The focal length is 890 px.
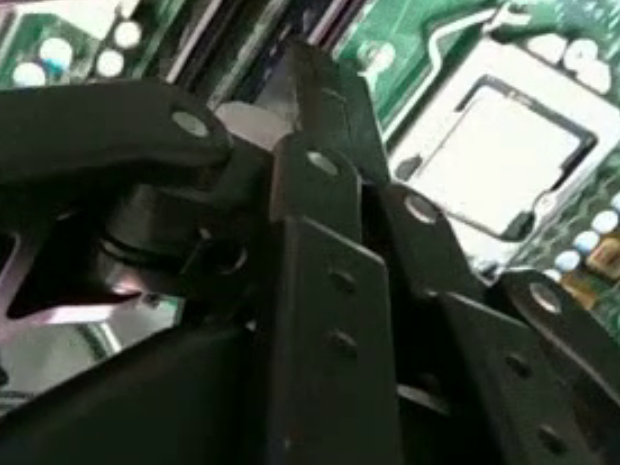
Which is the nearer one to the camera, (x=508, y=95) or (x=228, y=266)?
(x=228, y=266)

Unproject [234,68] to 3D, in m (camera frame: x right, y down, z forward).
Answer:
(-0.018, -0.040, 0.213)

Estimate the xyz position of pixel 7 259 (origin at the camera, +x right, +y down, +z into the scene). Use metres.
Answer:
(-0.034, 0.003, 0.100)

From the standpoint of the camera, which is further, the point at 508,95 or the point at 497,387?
the point at 508,95

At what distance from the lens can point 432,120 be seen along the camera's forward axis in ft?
0.723

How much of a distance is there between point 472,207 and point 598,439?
0.126 meters

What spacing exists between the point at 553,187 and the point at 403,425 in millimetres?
150

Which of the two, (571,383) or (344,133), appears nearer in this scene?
(571,383)

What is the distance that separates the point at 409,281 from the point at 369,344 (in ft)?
0.085

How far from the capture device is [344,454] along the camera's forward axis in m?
0.074

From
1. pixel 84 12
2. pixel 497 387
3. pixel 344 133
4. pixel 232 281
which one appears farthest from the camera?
pixel 84 12

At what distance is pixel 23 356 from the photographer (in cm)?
28.3

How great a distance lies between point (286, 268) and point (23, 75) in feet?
0.462

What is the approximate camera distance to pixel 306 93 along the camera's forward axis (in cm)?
15.2

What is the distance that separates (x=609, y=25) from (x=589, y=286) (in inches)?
2.96

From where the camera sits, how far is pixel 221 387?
0.276 feet

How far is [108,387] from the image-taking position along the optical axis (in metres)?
0.078

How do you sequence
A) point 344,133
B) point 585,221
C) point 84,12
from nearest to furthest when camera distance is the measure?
point 344,133, point 84,12, point 585,221

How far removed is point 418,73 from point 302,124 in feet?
0.274

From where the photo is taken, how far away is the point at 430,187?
0.756 ft

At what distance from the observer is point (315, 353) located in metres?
0.083

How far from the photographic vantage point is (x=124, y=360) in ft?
0.272

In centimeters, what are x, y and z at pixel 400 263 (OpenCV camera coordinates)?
(1.2, 0.4, 11.7)
